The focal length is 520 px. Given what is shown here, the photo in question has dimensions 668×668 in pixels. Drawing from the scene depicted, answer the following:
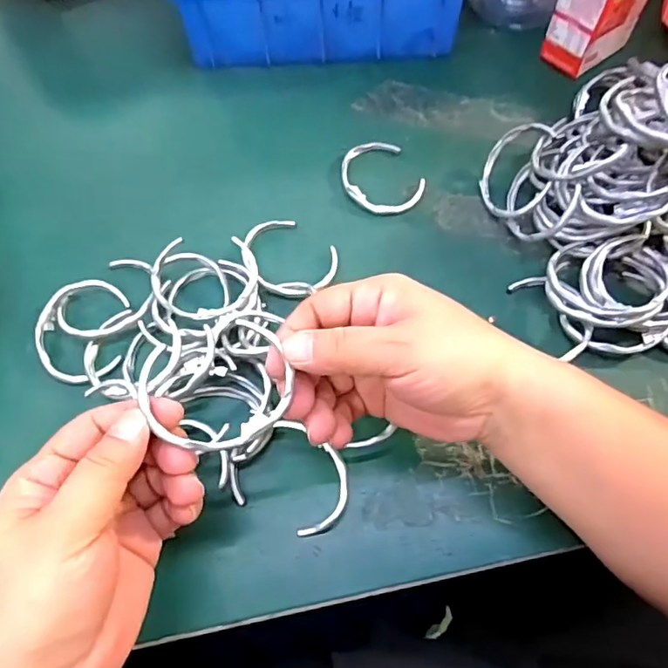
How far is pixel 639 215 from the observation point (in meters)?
0.31

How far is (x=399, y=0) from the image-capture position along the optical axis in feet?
1.31

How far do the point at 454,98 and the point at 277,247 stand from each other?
203 mm

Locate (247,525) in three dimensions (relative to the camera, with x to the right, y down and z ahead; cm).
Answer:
(-4.7, 10.4, 28.4)

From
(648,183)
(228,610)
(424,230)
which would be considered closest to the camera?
(228,610)

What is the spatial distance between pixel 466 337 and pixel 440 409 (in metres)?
0.03

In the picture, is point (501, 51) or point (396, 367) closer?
point (396, 367)

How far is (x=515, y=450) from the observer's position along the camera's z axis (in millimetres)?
246

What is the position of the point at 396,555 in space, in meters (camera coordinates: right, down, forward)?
(0.033, 0.118, 0.279)

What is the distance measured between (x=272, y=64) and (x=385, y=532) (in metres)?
0.39

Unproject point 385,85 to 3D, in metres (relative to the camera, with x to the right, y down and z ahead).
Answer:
(0.043, -0.208, 0.439)

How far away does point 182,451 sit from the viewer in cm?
22.6

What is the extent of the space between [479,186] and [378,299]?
0.598 feet

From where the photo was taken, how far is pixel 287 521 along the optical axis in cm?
28.5

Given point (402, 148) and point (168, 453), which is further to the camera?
point (402, 148)

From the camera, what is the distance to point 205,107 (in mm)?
437

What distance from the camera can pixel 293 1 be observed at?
40.5 cm

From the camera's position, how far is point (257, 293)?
0.34 meters

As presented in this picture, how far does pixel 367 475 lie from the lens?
0.30 m

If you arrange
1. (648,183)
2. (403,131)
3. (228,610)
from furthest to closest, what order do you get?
(403,131) > (648,183) > (228,610)

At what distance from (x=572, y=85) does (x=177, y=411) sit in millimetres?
405

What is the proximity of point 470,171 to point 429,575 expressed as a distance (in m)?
0.28

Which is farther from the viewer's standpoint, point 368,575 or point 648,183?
point 648,183
